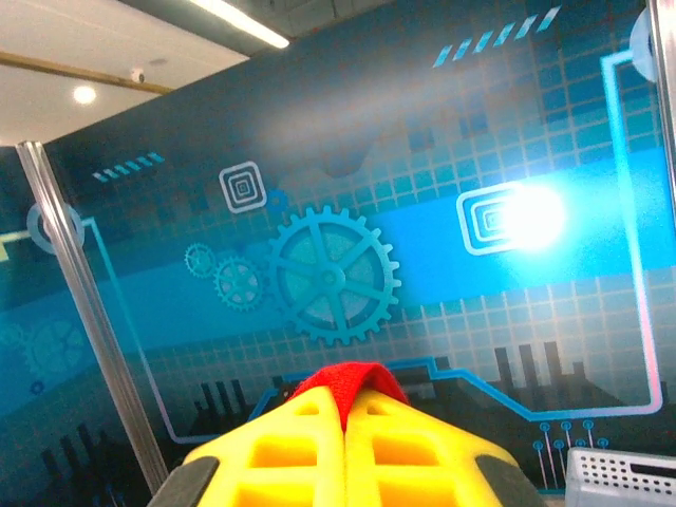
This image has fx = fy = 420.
As seen in the photo, which lies farther from the camera: the surface at x=198, y=468 or the surface at x=461, y=396?
Answer: The surface at x=461, y=396
Taking 100 centimetres as the threshold, is the basket at pixel x=623, y=476 beyond it from the camera? Return a boolean.
Answer: False
Work out how far the surface at x=18, y=255 is from the camera's viewpoint. [cm] No need to be exact. Spell it out.
Answer: Eighty-eight centimetres
Could you figure out which of the surface at x=542, y=321 and the surface at x=281, y=411 is farther away?
Answer: The surface at x=542, y=321
